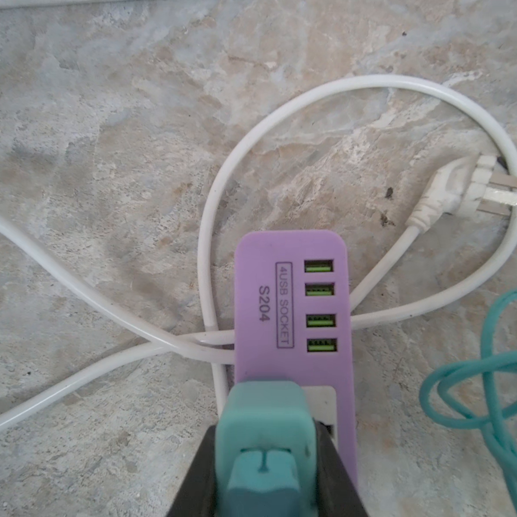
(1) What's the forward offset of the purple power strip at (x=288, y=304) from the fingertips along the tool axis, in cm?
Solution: 4.3
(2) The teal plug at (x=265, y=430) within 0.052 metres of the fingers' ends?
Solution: yes
